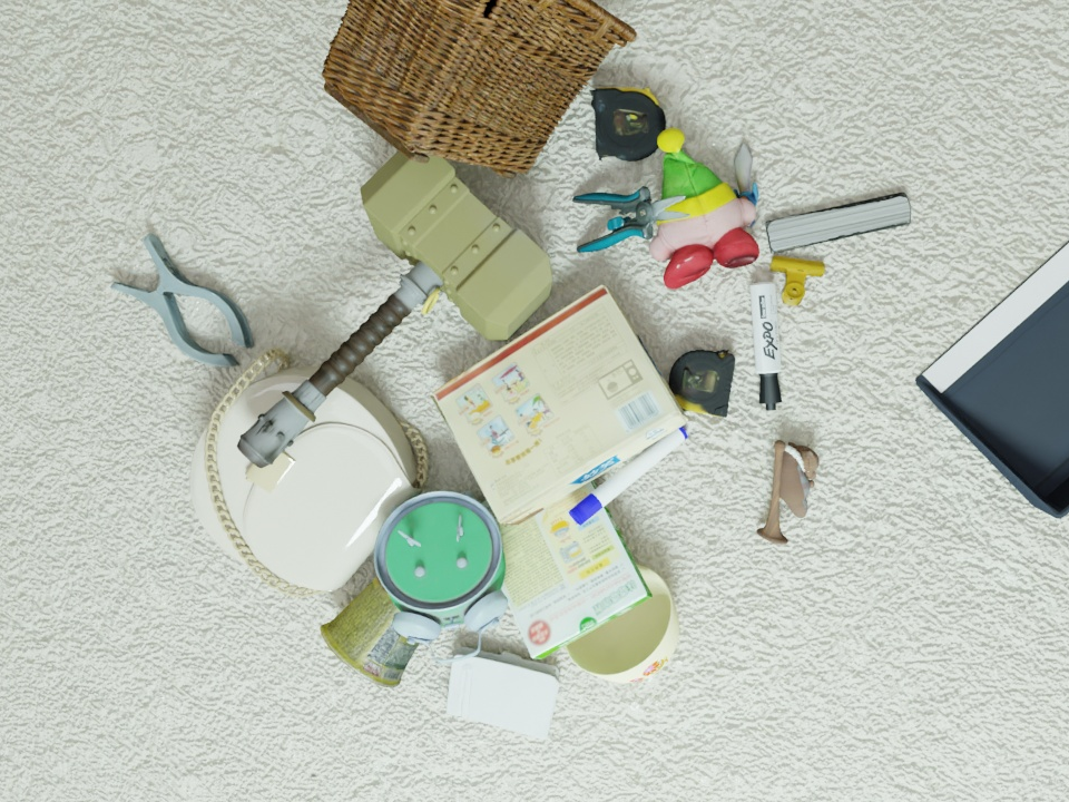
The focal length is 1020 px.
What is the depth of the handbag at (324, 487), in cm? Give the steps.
Edges: (360, 382), (230, 555)
True size parallel to the image plane ~ 22.4 cm
Size in pixels = sqrt((360 - 230)**2 + (555 - 382)**2) = 216 px
Distance = focal length * true size / size in pixels = 1020 * 22.4 / 216 = 105.8 cm
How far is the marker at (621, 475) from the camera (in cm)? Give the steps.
Edges: (573, 520), (686, 428)
True size parallel to the image plane ~ 14.4 cm
Size in pixels = sqrt((686 - 573)**2 + (520 - 428)**2) = 146 px
Distance = focal length * true size / size in pixels = 1020 * 14.4 / 146 = 100.6 cm
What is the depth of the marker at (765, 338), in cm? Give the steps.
Edges: (763, 282), (771, 410)
True size parallel to the image plane ~ 12.6 cm
Size in pixels = sqrt((771 - 763)**2 + (410 - 282)**2) = 128 px
Distance = focal length * true size / size in pixels = 1020 * 12.6 / 128 = 100.4 cm
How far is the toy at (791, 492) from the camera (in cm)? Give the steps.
Edges: (798, 444), (778, 544)
True size parallel to the image plane ~ 10.0 cm
Size in pixels = sqrt((798 - 778)**2 + (544 - 444)**2) = 102 px
Distance = focal length * true size / size in pixels = 1020 * 10.0 / 102 = 100.0 cm
